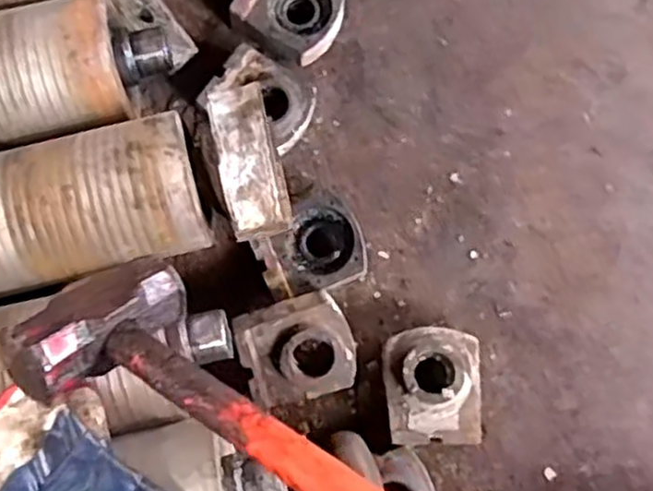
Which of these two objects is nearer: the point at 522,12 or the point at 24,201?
the point at 24,201

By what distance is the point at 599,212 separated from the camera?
4.423 ft

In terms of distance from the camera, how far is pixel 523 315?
129.1cm

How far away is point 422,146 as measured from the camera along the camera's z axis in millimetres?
1347

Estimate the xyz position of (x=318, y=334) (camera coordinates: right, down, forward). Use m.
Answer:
(-0.013, 0.139, 1.155)

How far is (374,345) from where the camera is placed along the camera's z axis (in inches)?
49.97

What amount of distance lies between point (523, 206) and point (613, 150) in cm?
19.5

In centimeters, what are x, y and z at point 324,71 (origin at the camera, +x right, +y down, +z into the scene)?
(-0.5, -32.6, 136.8)

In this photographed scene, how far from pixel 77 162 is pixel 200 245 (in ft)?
0.498

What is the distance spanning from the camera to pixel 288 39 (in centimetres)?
130.5

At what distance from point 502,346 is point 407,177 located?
33.9 cm

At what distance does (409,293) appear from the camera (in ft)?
4.243

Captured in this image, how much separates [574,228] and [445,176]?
247 millimetres

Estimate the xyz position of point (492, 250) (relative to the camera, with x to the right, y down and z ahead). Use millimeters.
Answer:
(298, 9, 1330)

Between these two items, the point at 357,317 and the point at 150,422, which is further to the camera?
the point at 357,317

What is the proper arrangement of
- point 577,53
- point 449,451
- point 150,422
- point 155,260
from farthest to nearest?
point 577,53 → point 449,451 → point 150,422 → point 155,260

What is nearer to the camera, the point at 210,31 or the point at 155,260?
the point at 155,260

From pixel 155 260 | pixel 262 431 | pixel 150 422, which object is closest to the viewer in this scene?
pixel 262 431

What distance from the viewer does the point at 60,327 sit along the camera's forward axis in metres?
0.553

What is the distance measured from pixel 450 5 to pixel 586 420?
790 millimetres

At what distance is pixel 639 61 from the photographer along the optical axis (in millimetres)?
1384

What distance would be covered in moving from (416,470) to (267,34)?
782 mm

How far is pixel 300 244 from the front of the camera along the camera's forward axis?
48.67 inches
